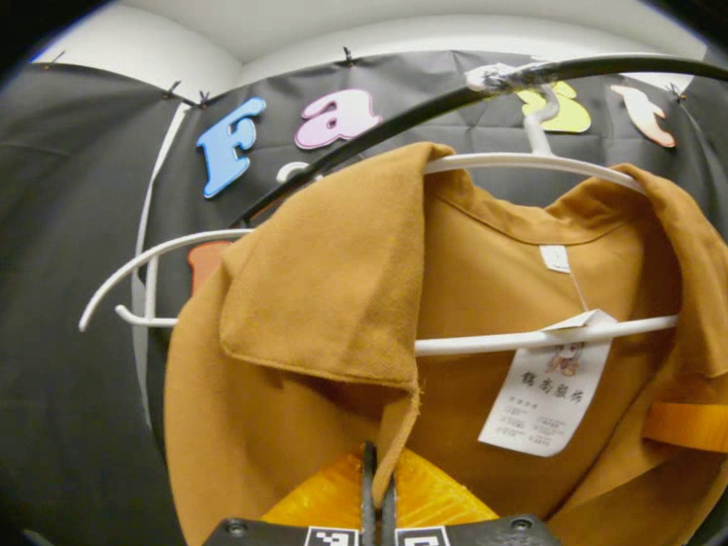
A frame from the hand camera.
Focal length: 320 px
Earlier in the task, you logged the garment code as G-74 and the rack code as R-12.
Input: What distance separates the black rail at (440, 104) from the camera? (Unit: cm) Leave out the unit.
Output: 16.8
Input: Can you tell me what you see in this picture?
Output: A mustard-brown collared garment hangs on a white hanger from a curved black rail, with colourful letters on a black backdrop behind it and my gripper at the bottom.
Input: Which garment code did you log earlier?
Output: I logged the garment code as G-74.
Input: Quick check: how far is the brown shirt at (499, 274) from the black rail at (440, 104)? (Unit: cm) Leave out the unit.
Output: 13.2
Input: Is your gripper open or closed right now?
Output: My gripper is closed, or very nearly so.
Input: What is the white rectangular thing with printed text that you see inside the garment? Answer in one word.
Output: Tag
